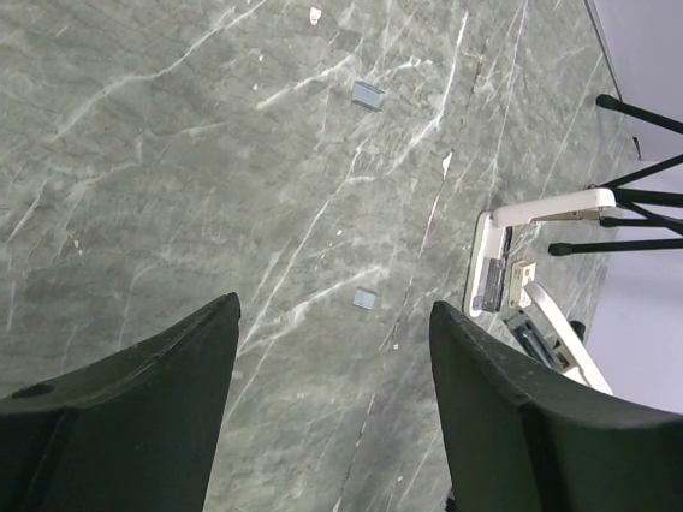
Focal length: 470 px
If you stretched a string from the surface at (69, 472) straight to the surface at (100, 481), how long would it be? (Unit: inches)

It comes to 0.3 in.

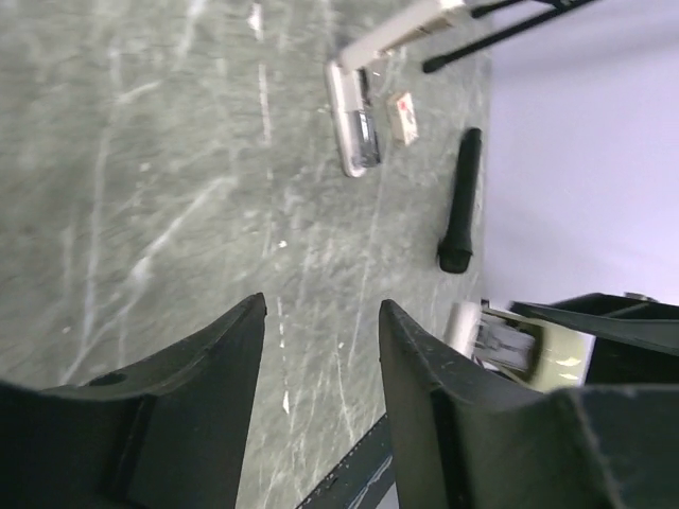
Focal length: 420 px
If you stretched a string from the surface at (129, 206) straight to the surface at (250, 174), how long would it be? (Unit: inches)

It comes to 3.7 in.

